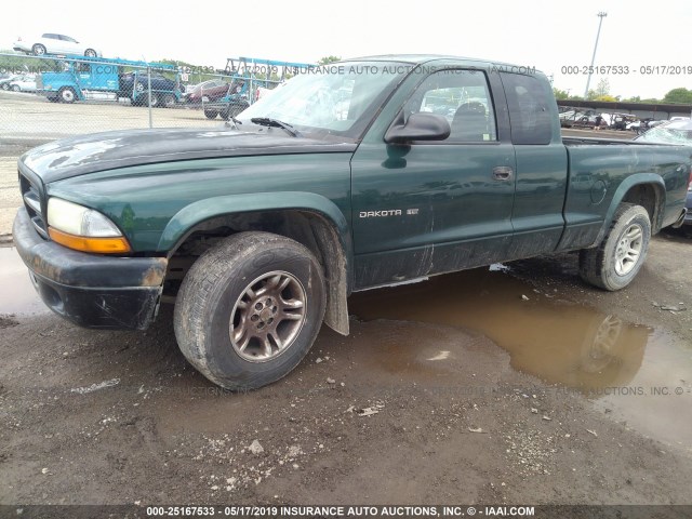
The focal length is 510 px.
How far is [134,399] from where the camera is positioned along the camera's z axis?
8.92 feet

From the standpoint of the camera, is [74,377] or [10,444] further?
[74,377]

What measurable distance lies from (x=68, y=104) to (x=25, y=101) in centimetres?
416

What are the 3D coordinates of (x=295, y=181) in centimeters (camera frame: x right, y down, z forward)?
(-26, -41, 269)

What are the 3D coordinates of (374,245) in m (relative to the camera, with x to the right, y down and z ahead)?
(0.17, -0.08, 3.04)

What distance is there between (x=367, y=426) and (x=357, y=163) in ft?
4.62

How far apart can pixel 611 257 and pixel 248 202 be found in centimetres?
357

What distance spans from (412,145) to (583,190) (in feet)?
5.80

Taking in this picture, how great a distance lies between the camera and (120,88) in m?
19.8

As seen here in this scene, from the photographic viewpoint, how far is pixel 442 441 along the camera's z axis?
253 centimetres

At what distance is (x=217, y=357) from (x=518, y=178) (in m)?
2.35

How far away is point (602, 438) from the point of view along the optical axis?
2.65m

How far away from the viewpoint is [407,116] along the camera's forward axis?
3.15 metres

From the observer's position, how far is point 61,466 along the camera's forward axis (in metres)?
2.22

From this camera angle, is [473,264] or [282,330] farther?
[473,264]

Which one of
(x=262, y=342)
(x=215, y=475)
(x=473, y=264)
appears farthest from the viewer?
(x=473, y=264)

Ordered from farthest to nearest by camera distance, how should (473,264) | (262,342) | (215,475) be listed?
(473,264) > (262,342) > (215,475)

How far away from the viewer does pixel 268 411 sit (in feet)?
8.79

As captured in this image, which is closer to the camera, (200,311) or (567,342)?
(200,311)

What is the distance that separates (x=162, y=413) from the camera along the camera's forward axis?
2611mm

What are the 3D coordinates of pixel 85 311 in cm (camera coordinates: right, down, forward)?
(-121, 24, 240)

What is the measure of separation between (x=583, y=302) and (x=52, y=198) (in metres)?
4.13

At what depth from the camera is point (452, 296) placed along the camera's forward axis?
452cm
